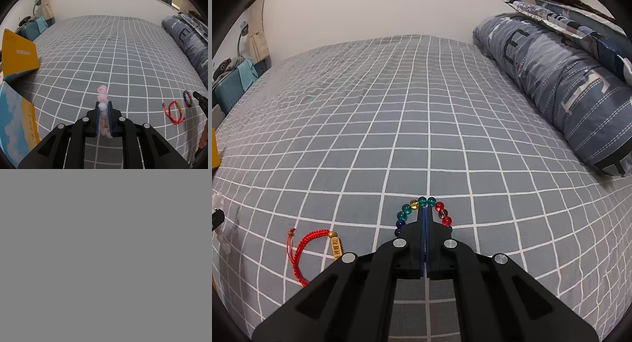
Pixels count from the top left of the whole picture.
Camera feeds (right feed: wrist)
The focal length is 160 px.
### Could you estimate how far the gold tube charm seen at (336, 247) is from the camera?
Roughly 12.3 cm.

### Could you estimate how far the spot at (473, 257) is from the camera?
Roughly 6.1 cm.

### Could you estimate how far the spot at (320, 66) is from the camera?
Roughly 48.6 cm.

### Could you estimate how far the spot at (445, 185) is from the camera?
Roughly 18.7 cm.

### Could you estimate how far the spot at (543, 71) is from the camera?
Roughly 28.4 cm.

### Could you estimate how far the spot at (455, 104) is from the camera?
Roughly 32.1 cm.

